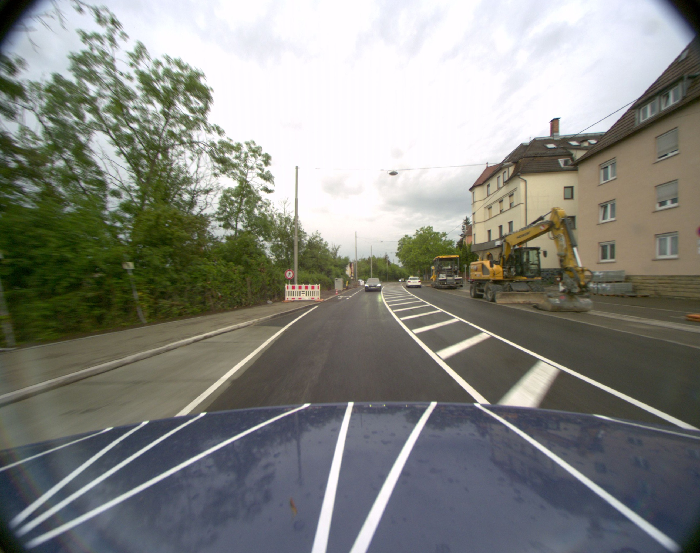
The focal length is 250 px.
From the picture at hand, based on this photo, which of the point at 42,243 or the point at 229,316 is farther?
the point at 229,316

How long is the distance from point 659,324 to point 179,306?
16649mm

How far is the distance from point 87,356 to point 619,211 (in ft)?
86.2

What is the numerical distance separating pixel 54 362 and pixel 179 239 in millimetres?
4459

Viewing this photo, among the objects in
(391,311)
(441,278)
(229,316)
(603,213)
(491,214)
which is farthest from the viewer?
(491,214)

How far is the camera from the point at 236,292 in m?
11.4

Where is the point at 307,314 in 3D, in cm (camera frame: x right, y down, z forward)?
(-199, 161, 1123)

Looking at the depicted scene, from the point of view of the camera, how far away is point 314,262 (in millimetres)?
26374

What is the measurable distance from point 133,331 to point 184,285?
2.48m

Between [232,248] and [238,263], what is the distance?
1.42 meters

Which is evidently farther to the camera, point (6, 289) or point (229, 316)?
point (229, 316)

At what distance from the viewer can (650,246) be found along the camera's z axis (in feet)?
46.8

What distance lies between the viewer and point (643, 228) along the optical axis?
14628 mm

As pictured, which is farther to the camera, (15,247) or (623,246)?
(623,246)

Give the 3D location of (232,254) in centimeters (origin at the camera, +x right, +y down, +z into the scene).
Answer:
(-724, -148, 1493)

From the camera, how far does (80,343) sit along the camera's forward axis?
19.5ft

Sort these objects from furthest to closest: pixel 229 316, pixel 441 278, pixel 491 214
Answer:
pixel 491 214
pixel 441 278
pixel 229 316

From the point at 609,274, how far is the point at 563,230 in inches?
369

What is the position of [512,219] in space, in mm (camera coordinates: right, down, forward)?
(18767, -6978, 28650)

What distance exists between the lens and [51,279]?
18.8 ft

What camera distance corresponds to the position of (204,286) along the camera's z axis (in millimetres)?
9742

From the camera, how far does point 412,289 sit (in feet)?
101

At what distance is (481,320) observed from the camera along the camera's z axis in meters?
9.58
